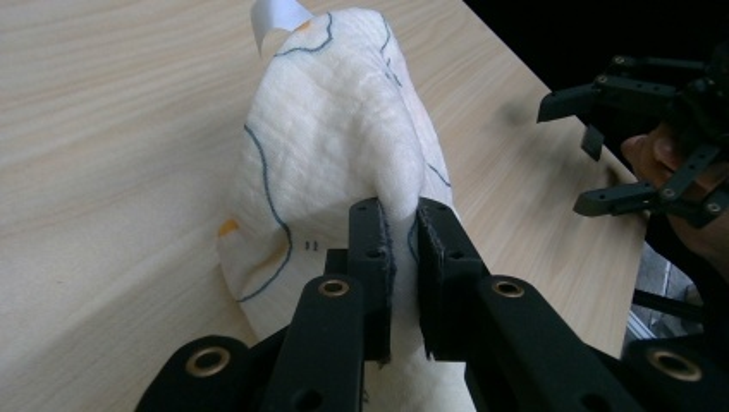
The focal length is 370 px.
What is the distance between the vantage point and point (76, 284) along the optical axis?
0.134 metres

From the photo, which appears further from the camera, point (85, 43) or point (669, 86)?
point (669, 86)

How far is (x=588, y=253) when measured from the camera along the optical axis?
11.03 inches

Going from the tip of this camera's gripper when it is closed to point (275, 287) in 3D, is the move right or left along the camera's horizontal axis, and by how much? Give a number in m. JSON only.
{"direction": "left", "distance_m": 0.042}

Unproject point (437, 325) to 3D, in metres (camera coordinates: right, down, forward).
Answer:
(0.016, 0.026, 0.081)

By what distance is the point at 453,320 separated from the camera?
0.261 ft

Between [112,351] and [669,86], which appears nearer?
[112,351]

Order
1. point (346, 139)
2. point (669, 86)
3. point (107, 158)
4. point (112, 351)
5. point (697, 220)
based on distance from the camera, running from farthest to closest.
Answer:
point (669, 86), point (697, 220), point (107, 158), point (112, 351), point (346, 139)

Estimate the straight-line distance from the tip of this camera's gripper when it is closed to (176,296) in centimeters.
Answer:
9.5

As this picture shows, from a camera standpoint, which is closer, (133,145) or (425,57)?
(133,145)

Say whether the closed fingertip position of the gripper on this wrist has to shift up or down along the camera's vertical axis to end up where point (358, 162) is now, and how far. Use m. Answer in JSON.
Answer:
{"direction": "up", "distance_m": 0.020}

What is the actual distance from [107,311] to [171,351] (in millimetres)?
27

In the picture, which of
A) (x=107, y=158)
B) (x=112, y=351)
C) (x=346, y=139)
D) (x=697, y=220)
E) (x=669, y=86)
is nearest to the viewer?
(x=346, y=139)

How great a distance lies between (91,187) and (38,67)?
2.50 inches

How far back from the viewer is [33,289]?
12.8cm

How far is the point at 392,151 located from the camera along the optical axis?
0.097 meters

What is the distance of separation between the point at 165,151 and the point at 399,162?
4.97 inches

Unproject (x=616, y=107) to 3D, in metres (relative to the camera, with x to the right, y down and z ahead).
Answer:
(0.179, -0.070, 0.263)

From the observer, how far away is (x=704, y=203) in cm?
21.5

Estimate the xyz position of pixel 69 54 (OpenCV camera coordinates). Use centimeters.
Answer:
(-13.7, -7.1, 17.2)

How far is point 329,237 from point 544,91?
0.330m

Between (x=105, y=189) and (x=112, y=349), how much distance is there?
0.210 feet

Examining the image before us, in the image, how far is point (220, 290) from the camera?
0.155 metres

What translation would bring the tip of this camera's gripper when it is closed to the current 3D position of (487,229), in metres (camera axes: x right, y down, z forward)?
(0.071, 0.008, 0.131)

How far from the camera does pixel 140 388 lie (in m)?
0.129

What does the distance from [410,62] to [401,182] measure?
0.224 m

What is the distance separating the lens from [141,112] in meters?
0.175
